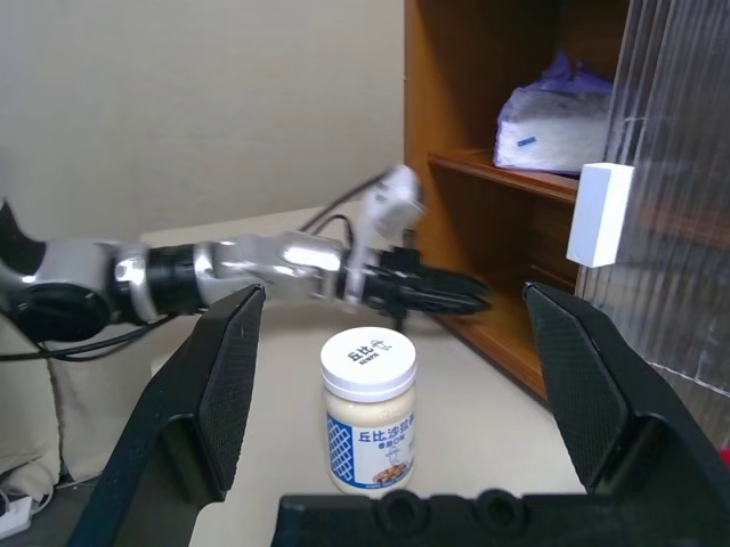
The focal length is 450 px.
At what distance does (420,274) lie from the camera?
0.367 m

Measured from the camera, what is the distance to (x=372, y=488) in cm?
26.3

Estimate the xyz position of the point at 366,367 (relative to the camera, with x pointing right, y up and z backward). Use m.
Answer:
(0.004, -0.051, -0.246)

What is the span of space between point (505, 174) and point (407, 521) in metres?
0.309

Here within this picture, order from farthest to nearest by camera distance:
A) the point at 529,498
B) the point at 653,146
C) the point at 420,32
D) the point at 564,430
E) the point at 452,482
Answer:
the point at 420,32 > the point at 452,482 > the point at 653,146 > the point at 564,430 > the point at 529,498

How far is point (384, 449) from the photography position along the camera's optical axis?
0.254 metres

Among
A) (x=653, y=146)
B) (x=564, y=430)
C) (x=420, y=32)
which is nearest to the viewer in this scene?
(x=564, y=430)

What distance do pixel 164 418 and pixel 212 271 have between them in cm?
29.8

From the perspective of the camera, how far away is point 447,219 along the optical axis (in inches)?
17.47

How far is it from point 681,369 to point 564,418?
0.654 ft

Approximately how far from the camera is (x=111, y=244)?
0.355 m

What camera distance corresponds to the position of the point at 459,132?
1.350 feet

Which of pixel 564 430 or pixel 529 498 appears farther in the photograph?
pixel 564 430

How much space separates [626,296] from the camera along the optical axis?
25.5 centimetres

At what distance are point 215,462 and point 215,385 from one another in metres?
0.012

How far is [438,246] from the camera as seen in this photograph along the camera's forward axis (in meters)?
0.452

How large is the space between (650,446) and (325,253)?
1.026 ft

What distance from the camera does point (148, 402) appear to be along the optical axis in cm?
6.9

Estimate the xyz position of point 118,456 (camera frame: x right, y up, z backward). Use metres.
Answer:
(-0.034, -0.025, -0.062)

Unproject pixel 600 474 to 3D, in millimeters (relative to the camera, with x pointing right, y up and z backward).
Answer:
(40, -33, -74)

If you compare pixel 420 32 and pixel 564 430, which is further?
pixel 420 32

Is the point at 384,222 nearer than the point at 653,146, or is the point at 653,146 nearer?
the point at 653,146

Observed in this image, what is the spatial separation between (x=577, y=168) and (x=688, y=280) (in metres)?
0.121
